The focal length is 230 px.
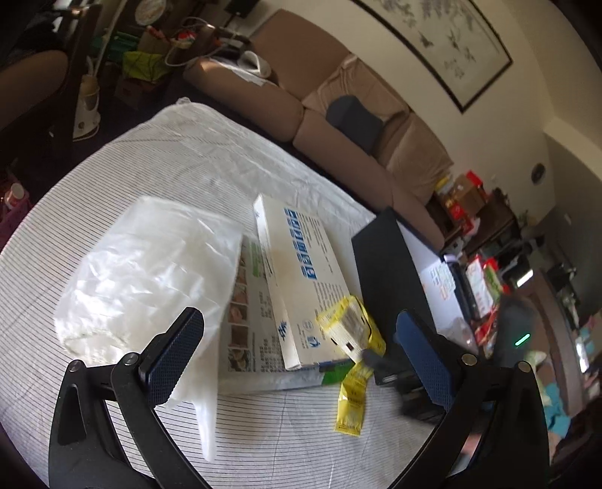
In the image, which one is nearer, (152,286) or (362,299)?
(152,286)

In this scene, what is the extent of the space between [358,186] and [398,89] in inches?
40.86

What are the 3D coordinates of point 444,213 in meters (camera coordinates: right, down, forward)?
(1.125, -0.236, 1.548)

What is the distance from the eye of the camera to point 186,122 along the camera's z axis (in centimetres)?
38.5

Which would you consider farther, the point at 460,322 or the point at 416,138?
the point at 416,138

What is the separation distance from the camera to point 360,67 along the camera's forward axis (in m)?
1.102

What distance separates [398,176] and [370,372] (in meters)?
1.509

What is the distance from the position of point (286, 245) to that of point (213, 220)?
12.4 cm

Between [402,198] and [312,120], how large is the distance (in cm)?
67.1

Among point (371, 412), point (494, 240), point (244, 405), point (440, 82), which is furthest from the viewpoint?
point (494, 240)

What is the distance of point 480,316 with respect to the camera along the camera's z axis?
496mm

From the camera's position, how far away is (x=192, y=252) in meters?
0.174

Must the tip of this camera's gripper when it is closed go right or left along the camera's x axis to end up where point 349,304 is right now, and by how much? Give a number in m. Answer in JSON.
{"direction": "right", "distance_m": 0.068}

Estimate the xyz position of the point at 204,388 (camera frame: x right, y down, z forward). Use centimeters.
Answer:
(-8.1, 12.5, 16.2)

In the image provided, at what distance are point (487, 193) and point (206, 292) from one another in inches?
113.25

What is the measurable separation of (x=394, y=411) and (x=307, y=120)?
3.709 ft

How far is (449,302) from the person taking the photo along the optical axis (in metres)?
0.499

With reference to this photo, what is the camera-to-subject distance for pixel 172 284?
14.3cm

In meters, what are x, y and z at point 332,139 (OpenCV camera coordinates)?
(0.160, -0.497, 1.032)

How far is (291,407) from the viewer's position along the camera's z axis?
208 mm

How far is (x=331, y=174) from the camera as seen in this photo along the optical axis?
41.64 inches

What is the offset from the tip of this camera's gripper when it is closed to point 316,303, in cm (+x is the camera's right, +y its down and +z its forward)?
(2.1, 3.8, 15.0)

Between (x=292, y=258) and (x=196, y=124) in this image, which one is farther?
(x=196, y=124)

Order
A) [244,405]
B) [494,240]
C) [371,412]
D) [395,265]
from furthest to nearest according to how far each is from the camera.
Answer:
[494,240] → [395,265] → [371,412] → [244,405]

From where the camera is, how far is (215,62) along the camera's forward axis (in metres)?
0.751

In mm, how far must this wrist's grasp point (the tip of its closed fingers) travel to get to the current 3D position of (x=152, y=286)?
100

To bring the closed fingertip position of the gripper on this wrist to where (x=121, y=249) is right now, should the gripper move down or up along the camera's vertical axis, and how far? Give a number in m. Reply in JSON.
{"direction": "up", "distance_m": 0.030}
